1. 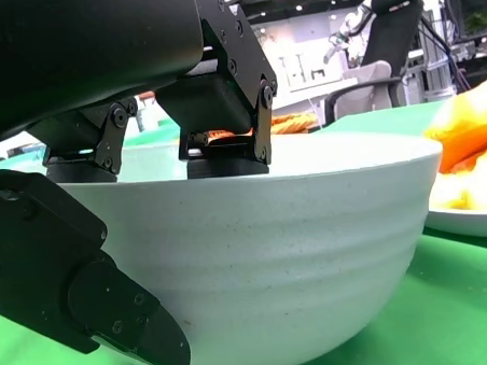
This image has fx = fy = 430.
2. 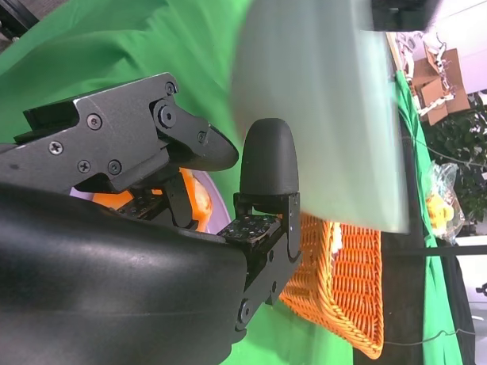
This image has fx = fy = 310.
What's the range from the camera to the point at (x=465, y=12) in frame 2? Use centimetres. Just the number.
189.5
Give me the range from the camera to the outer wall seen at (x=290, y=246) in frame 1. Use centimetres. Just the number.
10.3
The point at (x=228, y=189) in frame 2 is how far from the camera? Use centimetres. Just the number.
31.6
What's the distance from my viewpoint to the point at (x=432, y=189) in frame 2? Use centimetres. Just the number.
99.3
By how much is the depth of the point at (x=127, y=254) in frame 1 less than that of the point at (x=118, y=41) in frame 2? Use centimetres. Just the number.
14.5
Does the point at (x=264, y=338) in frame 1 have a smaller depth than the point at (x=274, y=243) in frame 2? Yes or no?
Yes
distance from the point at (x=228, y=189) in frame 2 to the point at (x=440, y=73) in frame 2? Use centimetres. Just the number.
226.0
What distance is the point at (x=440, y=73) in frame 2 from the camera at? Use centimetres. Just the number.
200.1
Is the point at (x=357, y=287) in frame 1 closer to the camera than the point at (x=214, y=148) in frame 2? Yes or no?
Yes
